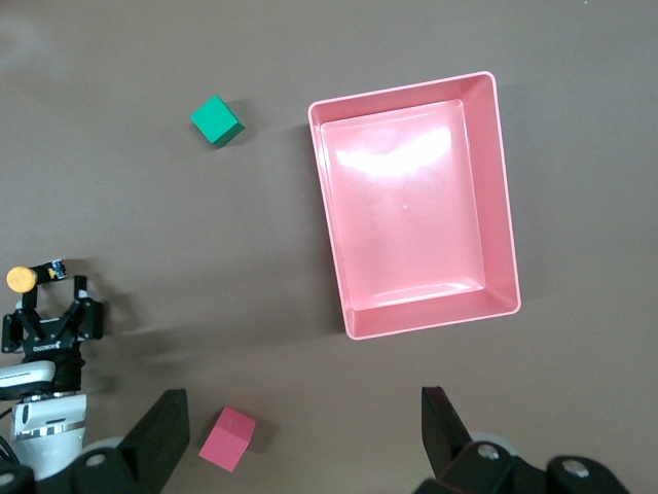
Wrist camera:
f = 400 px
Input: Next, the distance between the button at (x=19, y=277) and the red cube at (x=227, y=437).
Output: 38.4 cm
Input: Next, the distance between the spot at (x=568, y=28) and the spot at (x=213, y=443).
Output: 82.2 cm
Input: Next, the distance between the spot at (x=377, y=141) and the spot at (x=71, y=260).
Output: 52.8 cm
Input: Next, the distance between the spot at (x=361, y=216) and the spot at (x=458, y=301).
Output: 19.8 cm
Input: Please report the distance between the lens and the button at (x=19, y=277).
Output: 55.9 cm
